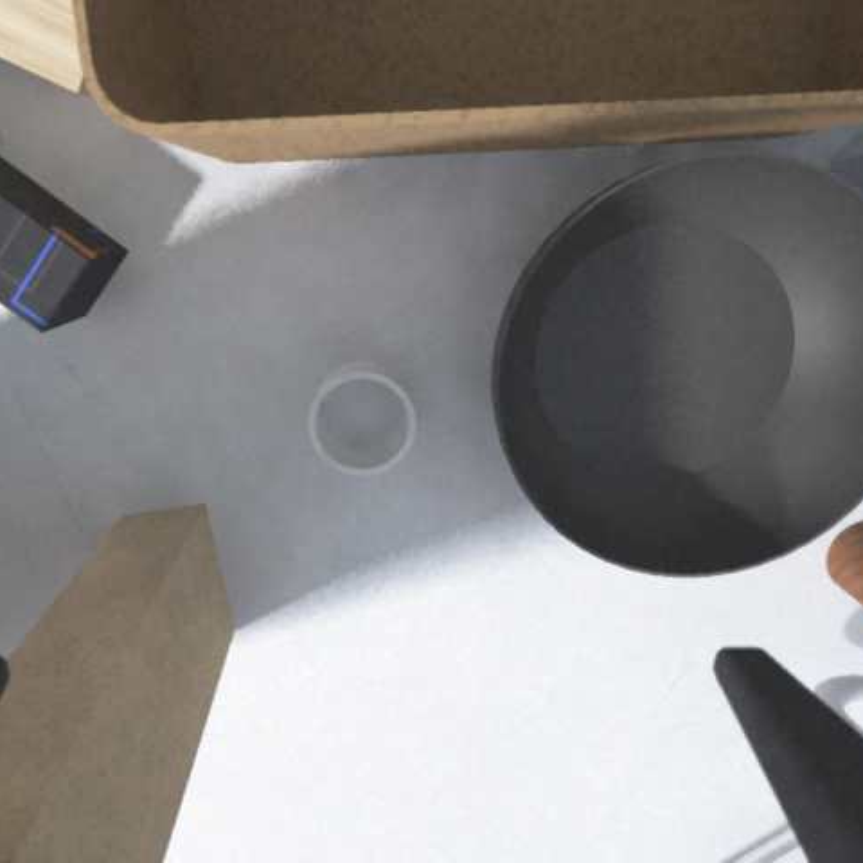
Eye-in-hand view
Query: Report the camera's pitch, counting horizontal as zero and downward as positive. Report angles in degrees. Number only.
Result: 73
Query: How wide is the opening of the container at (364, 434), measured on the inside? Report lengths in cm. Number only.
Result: 2.9
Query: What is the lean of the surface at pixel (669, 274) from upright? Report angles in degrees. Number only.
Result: 90
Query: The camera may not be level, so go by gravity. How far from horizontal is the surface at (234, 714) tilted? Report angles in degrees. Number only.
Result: 0
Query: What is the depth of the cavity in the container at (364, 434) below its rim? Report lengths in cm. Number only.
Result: 1.9
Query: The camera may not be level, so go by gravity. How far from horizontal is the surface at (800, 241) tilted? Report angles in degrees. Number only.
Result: 49
